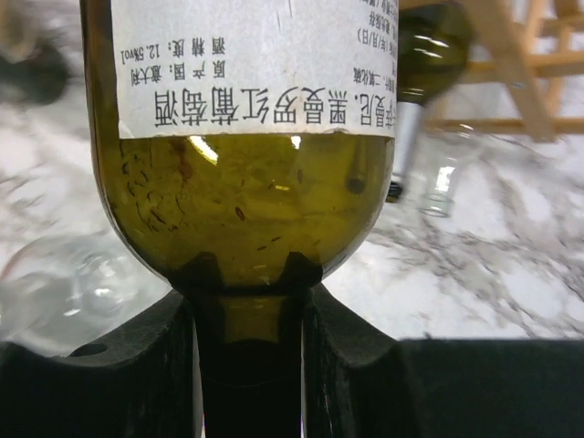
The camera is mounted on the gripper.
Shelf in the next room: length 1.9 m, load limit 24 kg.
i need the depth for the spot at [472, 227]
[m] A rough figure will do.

It's about 0.46 m away.

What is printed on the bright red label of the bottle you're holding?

The label is white, with Chinese text.

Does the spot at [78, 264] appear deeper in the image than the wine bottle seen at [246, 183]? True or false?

true

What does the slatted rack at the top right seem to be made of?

It seems to be made of wood.

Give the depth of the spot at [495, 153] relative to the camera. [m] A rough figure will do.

Around 0.47 m.

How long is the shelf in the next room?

The shelf in the next room is 1.9 m long.

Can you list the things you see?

Bottles, glassware, a wooden rack, a marbled surface, and black gripper fingers.

